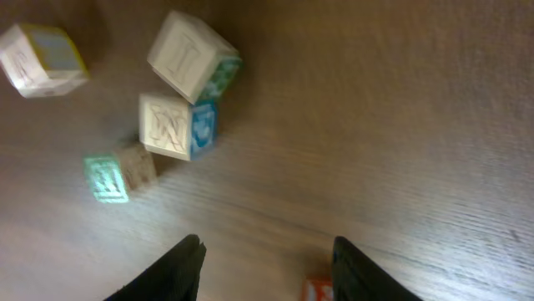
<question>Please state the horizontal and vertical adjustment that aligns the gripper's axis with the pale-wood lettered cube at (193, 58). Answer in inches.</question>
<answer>left 1.4 inches / up 2.2 inches</answer>
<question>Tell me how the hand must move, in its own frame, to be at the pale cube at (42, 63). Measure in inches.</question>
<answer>left 5.4 inches / up 2.0 inches / forward 3.9 inches</answer>
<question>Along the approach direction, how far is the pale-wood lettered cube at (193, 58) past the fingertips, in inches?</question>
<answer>2.7 inches</answer>
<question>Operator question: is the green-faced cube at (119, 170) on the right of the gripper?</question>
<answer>nope</answer>
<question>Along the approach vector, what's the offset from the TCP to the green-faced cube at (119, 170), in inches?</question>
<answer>3.0 inches</answer>
